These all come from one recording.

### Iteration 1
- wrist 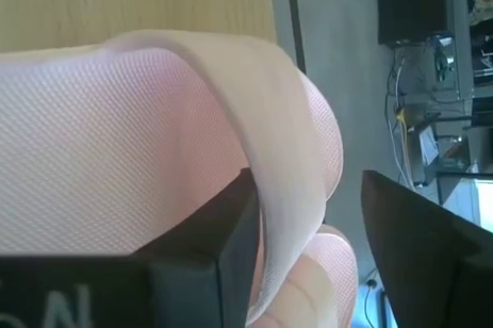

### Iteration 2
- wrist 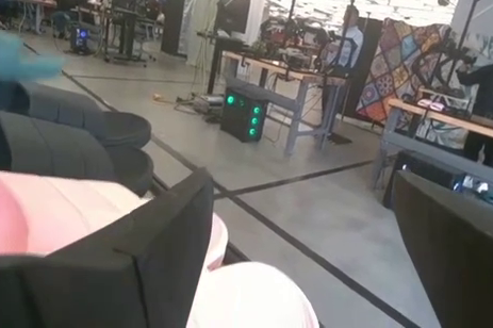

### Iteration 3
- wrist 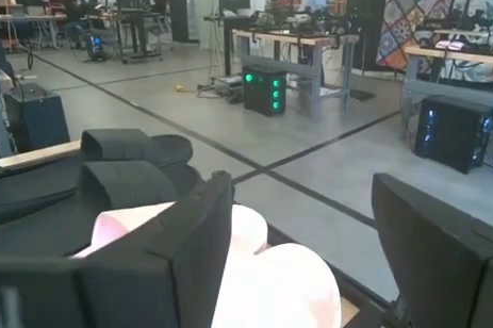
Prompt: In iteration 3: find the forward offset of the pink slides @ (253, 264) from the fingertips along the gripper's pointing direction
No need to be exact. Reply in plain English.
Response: 111 mm along the approach axis.

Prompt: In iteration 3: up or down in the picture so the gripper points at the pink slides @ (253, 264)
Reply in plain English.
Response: Down from the camera's view.

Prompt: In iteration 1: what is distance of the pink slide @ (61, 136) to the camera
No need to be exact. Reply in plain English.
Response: That's 121 mm.

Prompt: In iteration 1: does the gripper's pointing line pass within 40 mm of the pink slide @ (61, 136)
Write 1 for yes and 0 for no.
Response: 0

